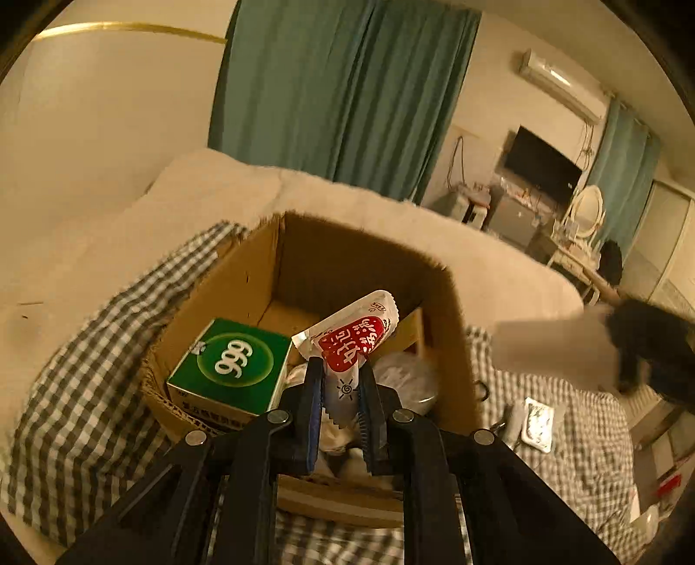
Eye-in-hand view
farther from lens, the green box at (232, 365) or the open cardboard box at (300, 270) = the open cardboard box
farther from lens, pixel (349, 346) or pixel (198, 440) = pixel (349, 346)
farther from lens, the red-and-white sachet at (352, 343) or pixel (249, 263) = pixel (249, 263)
farther from lens, pixel (256, 191) or pixel (366, 380) = pixel (256, 191)
farther from lens, pixel (395, 367) or pixel (489, 441) = pixel (395, 367)
